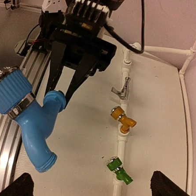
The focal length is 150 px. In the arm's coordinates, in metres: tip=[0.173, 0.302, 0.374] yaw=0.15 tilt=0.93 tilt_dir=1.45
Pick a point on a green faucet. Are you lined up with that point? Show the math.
Green faucet: pixel (118, 170)
Spot straight below the gripper: (51, 170)
Gap right in the picture ≈ 0.158 m
Gap up in the picture ≈ 0.006 m
Picture right, in the arm's axes = (cos(yaw), sin(yaw)) = (cos(0.15), sin(0.15)) = (0.989, 0.149)
Picture up, in the arm's axes = (-sin(yaw), cos(yaw)) = (-0.149, 0.989)
Move = gap right × picture right + gap up × picture up = 0.158 × (0.989, 0.149) + 0.006 × (-0.149, 0.989) = (0.155, 0.029) m
Target = tip + move = (0.173, 0.302) + (0.155, 0.029) = (0.328, 0.331) m
Length of the move = √(0.155² + 0.029²) = 0.158 m
Lined up (within 0.02 m)? 0.158 ≥ 0.02, so no
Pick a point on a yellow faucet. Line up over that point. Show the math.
Yellow faucet: pixel (124, 119)
Spot straight below the gripper: (51, 170)
Gap right in the picture ≈ 0.183 m
Gap up in the picture ≈ 0.146 m
Picture right, in the arm's axes = (cos(yaw), sin(yaw)) = (cos(0.15), sin(0.15)) = (0.989, 0.149)
Picture up, in the arm's axes = (-sin(yaw), cos(yaw)) = (-0.149, 0.989)
Move = gap right × picture right + gap up × picture up = 0.183 × (0.989, 0.149) + 0.146 × (-0.149, 0.989) = (0.159, 0.172) m
Target = tip + move = (0.173, 0.302) + (0.159, 0.172) = (0.332, 0.474) m
Length of the move = √(0.159² + 0.172²) = 0.234 m
Already lined up (within 0.02 m)? 0.234 ≥ 0.02, so no
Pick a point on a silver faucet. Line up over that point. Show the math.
Silver faucet: pixel (123, 94)
Spot straight below the gripper: (51, 170)
Gap right in the picture ≈ 0.210 m
Gap up in the picture ≈ 0.245 m
Picture right, in the arm's axes = (cos(yaw), sin(yaw)) = (cos(0.15), sin(0.15)) = (0.989, 0.149)
Picture up, in the arm's axes = (-sin(yaw), cos(yaw)) = (-0.149, 0.989)
Move = gap right × picture right + gap up × picture up = 0.210 × (0.989, 0.149) + 0.245 × (-0.149, 0.989) = (0.171, 0.274) m
Target = tip + move = (0.173, 0.302) + (0.171, 0.274) = (0.344, 0.576) m
Length of the move = √(0.171² + 0.274²) = 0.323 m
Already lined up (within 0.02 m)? 0.323 ≥ 0.02, so no
